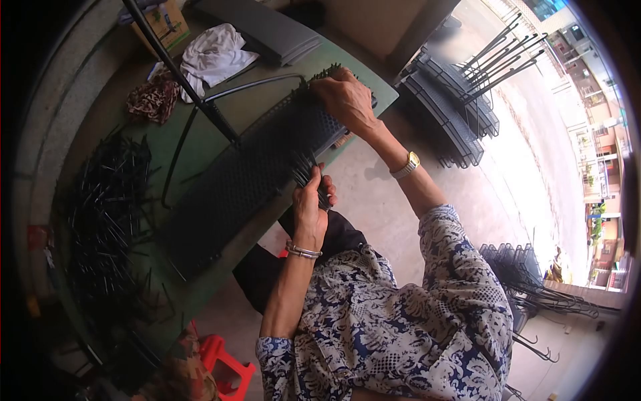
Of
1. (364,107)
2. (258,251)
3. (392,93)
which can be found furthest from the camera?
(258,251)

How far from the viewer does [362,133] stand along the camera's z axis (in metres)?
0.332

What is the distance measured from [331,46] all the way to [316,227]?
55.1cm

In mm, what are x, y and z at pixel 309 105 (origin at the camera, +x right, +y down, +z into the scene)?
(-34, -218, 411)

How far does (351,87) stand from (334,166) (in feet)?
2.757

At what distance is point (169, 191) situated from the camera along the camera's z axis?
362 mm

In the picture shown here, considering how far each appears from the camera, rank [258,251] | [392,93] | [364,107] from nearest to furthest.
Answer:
[364,107], [392,93], [258,251]

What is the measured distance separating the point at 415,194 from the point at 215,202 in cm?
40.7

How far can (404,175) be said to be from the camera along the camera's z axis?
358mm

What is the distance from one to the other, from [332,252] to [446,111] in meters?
0.979

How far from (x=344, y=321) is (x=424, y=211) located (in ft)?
0.857

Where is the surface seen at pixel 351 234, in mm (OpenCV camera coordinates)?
(67, 78, 529)

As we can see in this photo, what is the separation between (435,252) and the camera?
29.5 cm

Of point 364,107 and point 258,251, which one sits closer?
point 364,107

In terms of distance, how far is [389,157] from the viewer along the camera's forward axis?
0.344 metres

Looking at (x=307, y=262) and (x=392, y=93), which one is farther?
(x=392, y=93)

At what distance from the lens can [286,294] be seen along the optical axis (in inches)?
12.63

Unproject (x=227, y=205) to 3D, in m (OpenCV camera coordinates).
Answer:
(-0.200, 0.001, 0.386)

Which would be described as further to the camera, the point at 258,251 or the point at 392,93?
the point at 258,251

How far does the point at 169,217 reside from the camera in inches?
14.36

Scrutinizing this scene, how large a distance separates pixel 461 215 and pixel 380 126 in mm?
1414

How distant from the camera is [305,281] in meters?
0.336

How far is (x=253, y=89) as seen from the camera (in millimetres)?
474
